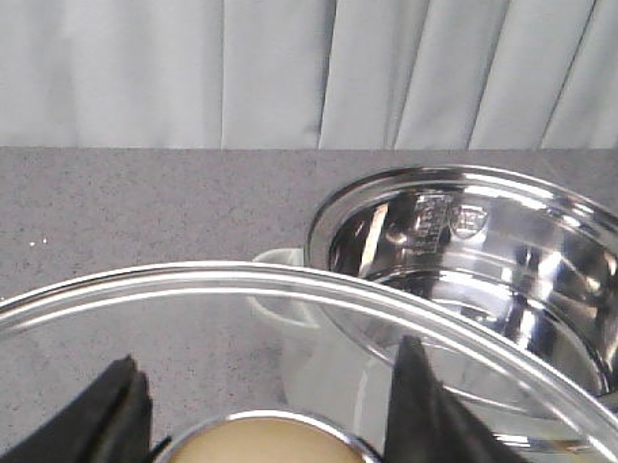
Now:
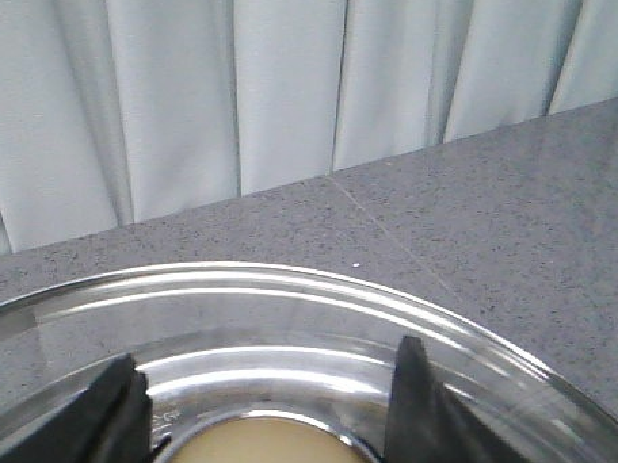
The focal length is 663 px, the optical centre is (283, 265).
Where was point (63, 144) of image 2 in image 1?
[372, 85]
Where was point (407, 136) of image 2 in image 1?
[602, 136]
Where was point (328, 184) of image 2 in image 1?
[533, 156]
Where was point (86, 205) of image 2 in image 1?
[369, 129]
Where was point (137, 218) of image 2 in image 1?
[396, 147]
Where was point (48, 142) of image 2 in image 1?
[364, 82]
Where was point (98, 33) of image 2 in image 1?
[415, 20]
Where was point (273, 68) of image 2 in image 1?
[517, 63]
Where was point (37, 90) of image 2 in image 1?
[371, 48]
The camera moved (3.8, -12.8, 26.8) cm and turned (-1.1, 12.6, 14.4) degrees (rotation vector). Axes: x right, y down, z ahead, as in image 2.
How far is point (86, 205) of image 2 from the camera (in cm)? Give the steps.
Same point in image 1: (369, 129)
Lens distortion: small
Without the rotation = (369, 129) rotated by (1.1, -12.6, -14.4) degrees = (186, 117)
Parallax in x = 186 - 86 = 100 px
Pixels from centre = 186 - 283 = -97 px
Depth = (focal length · move right - pixels from centre · move ahead) / parallax = (663 · 3.8 - (-97) · 26.8) / 100 = (2519.4 - (-2599.6)) / 100 = 5119 / 100 = 51.2 cm
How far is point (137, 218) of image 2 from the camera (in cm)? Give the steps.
Same point in image 1: (396, 147)
Lens distortion: small
Without the rotation = (396, 147) rotated by (1.1, -12.6, -14.4) degrees = (216, 129)
Parallax in y = 129 - 218 = -89 px
Pixels from centre = 129 - 265 = -136 px
Depth = (focal length · move down - pixels from centre · move ahead) / parallax = (663 · (-12.8) - (-136) · 26.8) / (-89) = (-8486.4 - (-3644.8)) / (-89) = -4841.6 / (-89) = 54.4 cm
